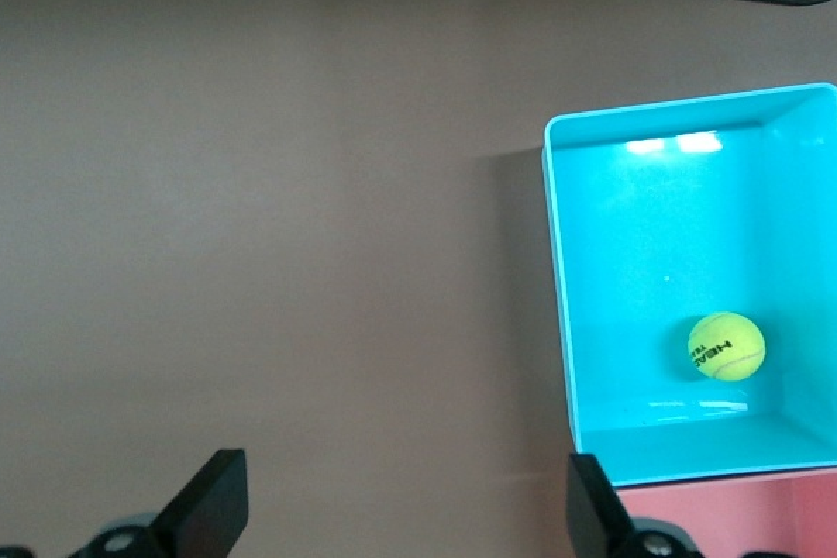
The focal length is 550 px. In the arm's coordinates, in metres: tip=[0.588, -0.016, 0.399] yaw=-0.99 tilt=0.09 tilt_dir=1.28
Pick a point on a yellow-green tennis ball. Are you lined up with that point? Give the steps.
Yellow-green tennis ball: pixel (727, 348)
Where the gripper would land: (457, 307)
Offset right in the picture: about 0.248 m
Offset up in the picture: about -0.031 m
Picture right, in the arm's axes = (cos(yaw), sin(yaw)) = (cos(-0.99), sin(-0.99)) = (0.549, -0.836)
Picture up, in the arm's axes = (-sin(yaw), cos(yaw)) = (0.836, 0.549)
Move = offset right * picture right + offset up * picture up = 0.248 * (0.549, -0.836) + (-0.031) * (0.836, 0.549) = (0.110, -0.224) m
Goal = tip + move = (0.588, -0.016) + (0.110, -0.224) = (0.698, -0.240) m
Distance to move = sqrt(0.110^2 + (-0.224)^2) = 0.250 m
Lined up (within 0.02 m)? 0.250 >= 0.02, so no
